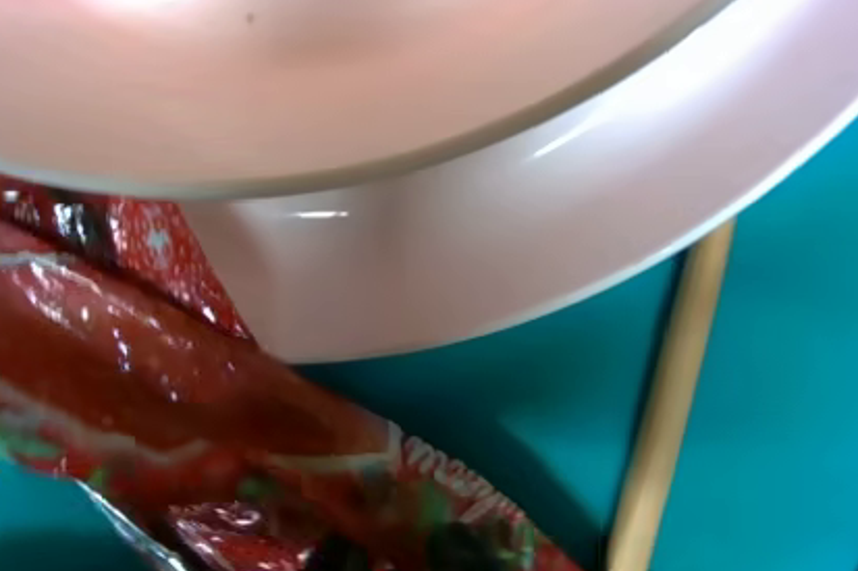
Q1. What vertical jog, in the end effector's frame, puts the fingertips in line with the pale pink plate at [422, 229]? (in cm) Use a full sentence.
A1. In the end effector frame, the vertical misalignment between the approach axis and the pale pink plate at [422, 229] is 4.2 centimetres up.

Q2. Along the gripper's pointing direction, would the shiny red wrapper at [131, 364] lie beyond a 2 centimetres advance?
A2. No.

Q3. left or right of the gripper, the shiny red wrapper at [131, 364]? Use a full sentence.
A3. To center on the shiny red wrapper at [131, 364], the arm must translate left.

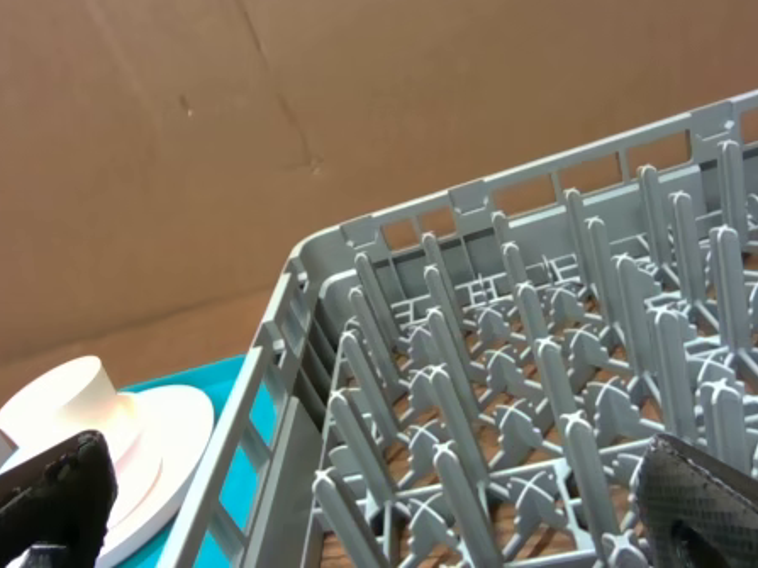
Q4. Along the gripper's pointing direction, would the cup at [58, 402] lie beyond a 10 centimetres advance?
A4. Yes.

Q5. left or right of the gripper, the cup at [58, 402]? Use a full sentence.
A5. To center on the cup at [58, 402], the arm must translate left.

